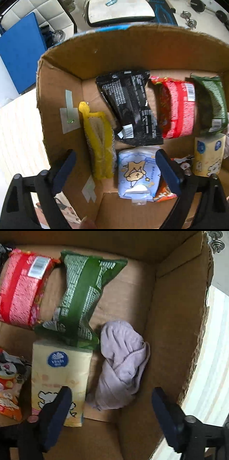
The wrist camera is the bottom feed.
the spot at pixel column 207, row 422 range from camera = 248mm
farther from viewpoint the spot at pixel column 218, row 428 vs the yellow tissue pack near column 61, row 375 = The yellow tissue pack near column 61, row 375
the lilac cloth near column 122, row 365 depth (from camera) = 144mm
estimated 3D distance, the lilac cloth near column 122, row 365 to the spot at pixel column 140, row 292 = 97mm
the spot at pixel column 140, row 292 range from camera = 179mm
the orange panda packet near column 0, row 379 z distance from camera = 137mm
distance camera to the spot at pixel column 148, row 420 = 124mm
